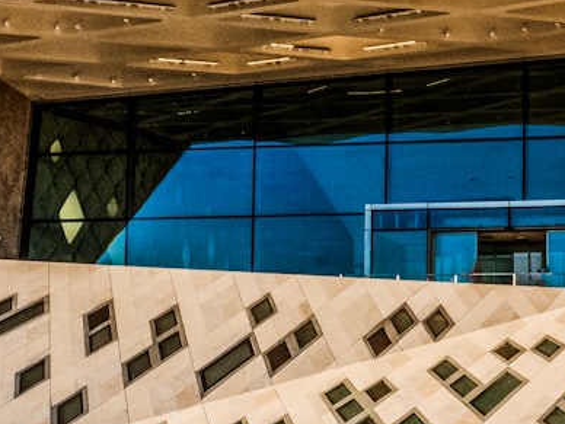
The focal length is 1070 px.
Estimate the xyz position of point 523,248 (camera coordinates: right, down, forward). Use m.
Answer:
(5.43, 0.82, 23.76)

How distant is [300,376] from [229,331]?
1828 millimetres

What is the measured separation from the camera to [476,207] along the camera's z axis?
23797mm

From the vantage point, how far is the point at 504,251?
23.9m

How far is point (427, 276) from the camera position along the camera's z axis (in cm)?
2364

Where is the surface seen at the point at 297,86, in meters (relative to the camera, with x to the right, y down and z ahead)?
(0.40, -3.18, 27.06)

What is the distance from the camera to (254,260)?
2643 cm

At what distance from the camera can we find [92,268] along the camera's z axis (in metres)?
19.4

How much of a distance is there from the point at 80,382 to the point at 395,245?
9.88 metres

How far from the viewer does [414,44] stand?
24202mm

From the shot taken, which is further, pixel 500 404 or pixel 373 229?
pixel 373 229

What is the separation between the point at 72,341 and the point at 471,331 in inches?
253

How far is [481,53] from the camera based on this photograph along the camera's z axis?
24766 mm

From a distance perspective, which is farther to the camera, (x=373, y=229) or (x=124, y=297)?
(x=373, y=229)

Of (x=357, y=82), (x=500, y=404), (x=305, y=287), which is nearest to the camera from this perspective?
(x=500, y=404)

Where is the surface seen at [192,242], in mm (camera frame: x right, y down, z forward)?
(-2206, 751, 27176)

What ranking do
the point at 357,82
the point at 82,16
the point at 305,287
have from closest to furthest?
the point at 305,287
the point at 82,16
the point at 357,82

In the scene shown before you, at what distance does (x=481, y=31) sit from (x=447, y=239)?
4.72m

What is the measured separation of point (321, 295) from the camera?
17.1 meters

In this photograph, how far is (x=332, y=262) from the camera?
25525mm

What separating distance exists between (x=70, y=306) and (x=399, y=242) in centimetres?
866

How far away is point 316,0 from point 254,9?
1.36 m
